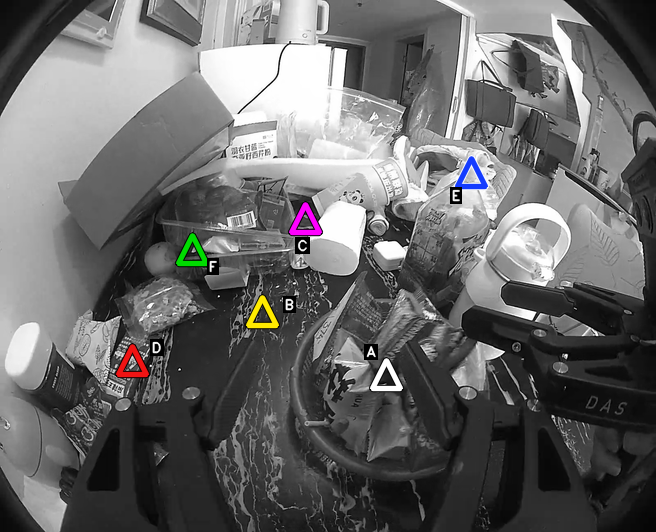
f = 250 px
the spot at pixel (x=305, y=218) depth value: 47 centimeters
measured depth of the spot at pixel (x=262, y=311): 31 centimeters
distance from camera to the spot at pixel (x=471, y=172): 23 centimeters
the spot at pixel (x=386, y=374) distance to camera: 15 centimeters
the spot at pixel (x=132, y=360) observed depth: 21 centimeters
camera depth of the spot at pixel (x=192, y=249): 32 centimeters
